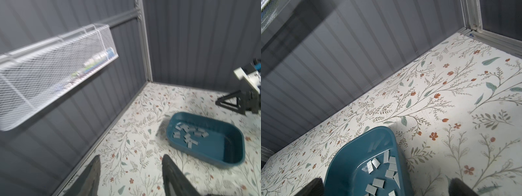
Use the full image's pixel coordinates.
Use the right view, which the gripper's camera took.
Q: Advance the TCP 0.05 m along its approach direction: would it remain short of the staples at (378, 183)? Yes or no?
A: Yes
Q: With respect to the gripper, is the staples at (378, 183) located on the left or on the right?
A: left
